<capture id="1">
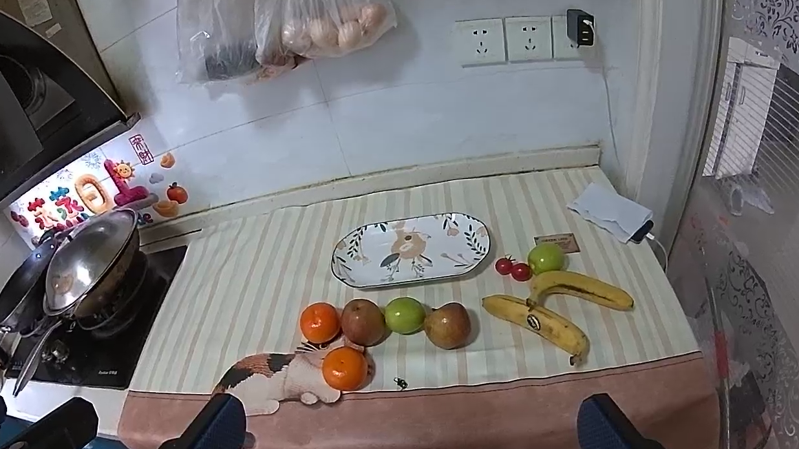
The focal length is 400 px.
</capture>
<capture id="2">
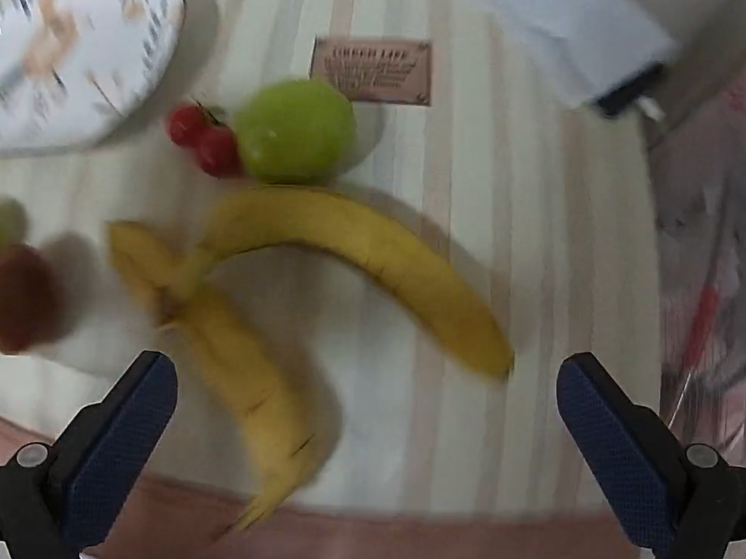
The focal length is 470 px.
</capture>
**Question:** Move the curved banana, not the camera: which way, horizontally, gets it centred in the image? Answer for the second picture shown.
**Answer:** Right

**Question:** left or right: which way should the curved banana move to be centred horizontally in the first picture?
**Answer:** Left

